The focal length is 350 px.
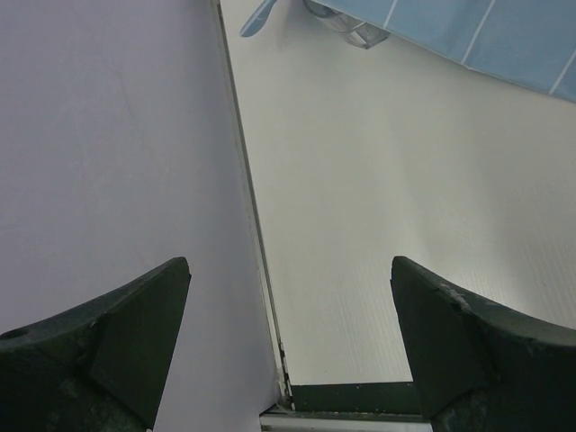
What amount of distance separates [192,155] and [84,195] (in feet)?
0.553

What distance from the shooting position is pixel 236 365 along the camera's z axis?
0.461 metres

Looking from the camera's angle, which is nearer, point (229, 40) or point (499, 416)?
point (499, 416)

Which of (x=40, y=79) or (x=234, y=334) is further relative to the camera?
(x=234, y=334)

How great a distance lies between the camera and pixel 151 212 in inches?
16.46

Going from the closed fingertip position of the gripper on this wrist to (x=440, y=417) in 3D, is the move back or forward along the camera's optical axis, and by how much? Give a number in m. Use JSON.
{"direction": "back", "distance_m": 0.050}

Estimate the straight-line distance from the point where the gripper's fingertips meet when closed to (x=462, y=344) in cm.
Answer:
7.8

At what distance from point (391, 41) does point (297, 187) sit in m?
0.203

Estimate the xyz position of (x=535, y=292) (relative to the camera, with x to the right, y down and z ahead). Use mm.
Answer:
(216, 70, 311)

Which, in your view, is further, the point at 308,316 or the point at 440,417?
the point at 308,316

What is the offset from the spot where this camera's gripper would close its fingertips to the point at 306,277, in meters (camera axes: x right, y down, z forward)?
(0.019, 0.059, 0.294)

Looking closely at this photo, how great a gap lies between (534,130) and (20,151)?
47.2 centimetres

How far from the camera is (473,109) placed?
346mm

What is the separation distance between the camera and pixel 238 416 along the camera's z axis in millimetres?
445

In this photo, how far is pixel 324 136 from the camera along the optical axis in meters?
0.438

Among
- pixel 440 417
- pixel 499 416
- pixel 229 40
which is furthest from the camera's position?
pixel 229 40

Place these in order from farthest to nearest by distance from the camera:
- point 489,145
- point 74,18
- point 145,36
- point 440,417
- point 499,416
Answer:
1. point 145,36
2. point 74,18
3. point 489,145
4. point 440,417
5. point 499,416

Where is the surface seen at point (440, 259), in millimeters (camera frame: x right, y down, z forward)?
(150, 45, 356)

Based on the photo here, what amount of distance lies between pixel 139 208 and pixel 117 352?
349 millimetres

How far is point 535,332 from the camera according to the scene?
0.225 ft

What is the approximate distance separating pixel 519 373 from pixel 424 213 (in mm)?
320

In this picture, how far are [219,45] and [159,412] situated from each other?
0.559 m

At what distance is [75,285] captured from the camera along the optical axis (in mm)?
329

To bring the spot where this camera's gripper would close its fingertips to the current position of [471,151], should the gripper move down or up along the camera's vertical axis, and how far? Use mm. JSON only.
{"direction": "up", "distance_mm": 82}

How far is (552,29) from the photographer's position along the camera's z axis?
1.024ft

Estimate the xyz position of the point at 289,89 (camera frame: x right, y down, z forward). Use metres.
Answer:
(-0.006, -0.169, 0.472)

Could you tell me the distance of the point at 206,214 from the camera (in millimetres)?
486
